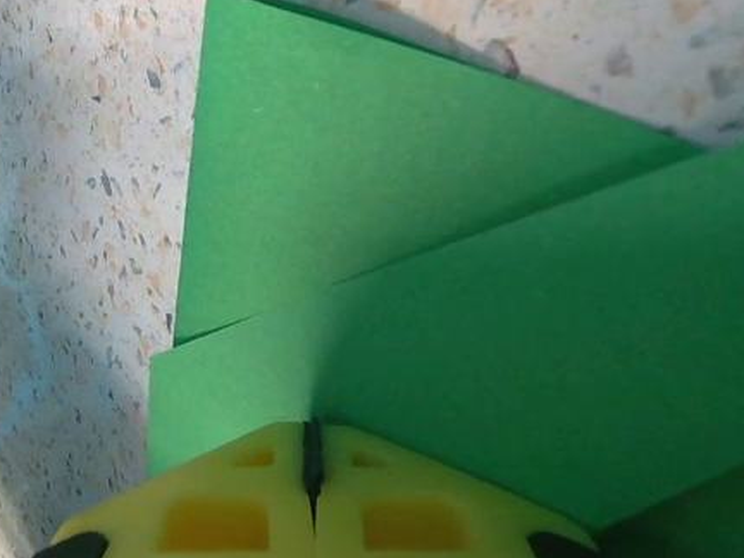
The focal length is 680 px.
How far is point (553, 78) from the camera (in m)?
0.065
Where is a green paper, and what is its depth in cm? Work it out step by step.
Pixel: (598, 353)
Edges: (483, 234), (585, 523)
Apparent size = sqrt((585 - 483)^2 + (523 - 234)^2) = 306 px
Physical size ≈ 3.0 cm
Distance = focal length * physical size / apparent size = 680 * 3.0 / 306 = 6.7 cm
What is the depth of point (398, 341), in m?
0.079
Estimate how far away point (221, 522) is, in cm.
7.1
